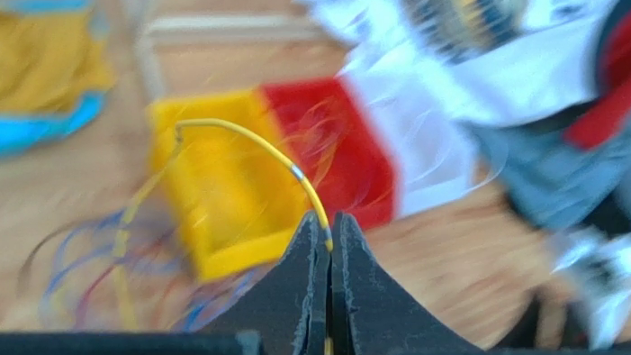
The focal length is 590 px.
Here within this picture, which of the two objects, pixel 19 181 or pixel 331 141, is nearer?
pixel 19 181

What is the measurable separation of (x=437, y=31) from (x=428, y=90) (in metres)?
0.081

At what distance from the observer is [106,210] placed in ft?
1.963

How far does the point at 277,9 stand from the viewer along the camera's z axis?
2.750 feet

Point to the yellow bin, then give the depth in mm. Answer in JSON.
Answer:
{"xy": [223, 189], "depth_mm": 654}

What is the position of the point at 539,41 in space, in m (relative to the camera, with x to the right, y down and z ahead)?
(0.283, -0.171, 0.722)

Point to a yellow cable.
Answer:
(313, 195)

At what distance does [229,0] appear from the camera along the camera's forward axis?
0.815m

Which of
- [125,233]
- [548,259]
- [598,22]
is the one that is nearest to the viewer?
[125,233]

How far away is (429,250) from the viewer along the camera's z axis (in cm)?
71.4

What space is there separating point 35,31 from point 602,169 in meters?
0.742

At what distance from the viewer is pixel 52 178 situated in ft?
1.953

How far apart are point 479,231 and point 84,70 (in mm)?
509

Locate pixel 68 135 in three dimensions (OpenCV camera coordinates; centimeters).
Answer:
(-26.1, -4.5, 62.4)

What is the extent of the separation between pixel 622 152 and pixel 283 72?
50.5cm

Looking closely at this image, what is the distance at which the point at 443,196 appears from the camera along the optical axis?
0.716 meters

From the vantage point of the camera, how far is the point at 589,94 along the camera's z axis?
2.342 feet

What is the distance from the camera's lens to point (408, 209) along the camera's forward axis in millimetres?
687

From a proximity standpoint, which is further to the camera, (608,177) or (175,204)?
(608,177)
